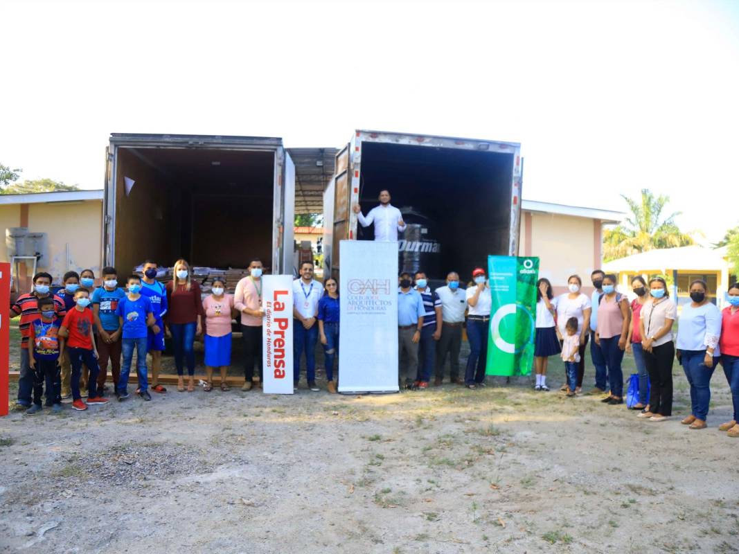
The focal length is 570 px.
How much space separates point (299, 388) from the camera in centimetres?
786

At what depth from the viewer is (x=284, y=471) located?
4551 millimetres

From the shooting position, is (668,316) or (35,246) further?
(35,246)

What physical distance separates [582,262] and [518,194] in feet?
41.5

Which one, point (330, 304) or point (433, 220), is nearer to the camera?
point (330, 304)

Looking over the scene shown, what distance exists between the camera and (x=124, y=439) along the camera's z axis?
5230mm

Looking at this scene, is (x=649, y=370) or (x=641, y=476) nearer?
(x=641, y=476)

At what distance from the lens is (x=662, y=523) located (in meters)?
3.72

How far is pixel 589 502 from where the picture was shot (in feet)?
13.3

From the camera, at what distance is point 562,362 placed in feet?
36.7

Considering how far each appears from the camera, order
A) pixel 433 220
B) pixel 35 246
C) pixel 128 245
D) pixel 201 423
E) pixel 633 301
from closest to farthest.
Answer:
pixel 201 423, pixel 633 301, pixel 128 245, pixel 433 220, pixel 35 246

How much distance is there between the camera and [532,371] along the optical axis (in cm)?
921

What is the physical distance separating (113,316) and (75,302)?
0.45 meters

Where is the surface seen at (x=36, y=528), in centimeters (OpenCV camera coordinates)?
(-205, 155, 345)

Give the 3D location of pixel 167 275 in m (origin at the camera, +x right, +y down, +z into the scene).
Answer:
(-3.35, -0.02, 9.36)

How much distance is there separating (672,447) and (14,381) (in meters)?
8.07

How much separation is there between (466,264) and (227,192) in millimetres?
5658

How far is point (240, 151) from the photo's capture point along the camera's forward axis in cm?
844

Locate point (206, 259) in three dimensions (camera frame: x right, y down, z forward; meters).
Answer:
(-3.72, -0.40, 12.87)

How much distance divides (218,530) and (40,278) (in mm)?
4105

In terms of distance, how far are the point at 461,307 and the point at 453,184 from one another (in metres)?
3.28

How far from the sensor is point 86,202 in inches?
686

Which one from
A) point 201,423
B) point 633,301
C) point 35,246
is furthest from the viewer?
point 35,246
